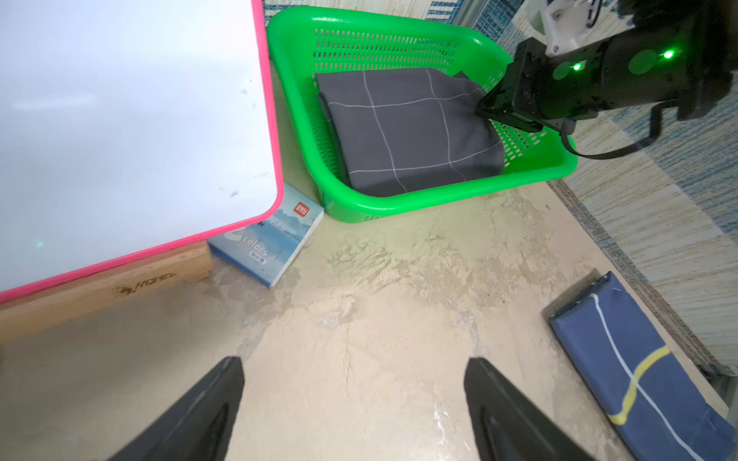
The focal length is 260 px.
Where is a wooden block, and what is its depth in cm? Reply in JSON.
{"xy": [120, 276], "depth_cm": 16.9}
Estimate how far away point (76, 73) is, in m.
0.118
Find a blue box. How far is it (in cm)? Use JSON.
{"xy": [271, 244], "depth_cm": 25.1}
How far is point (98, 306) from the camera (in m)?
0.169
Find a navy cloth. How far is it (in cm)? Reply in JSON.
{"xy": [646, 380], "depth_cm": 32.2}
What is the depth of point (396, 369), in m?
0.251
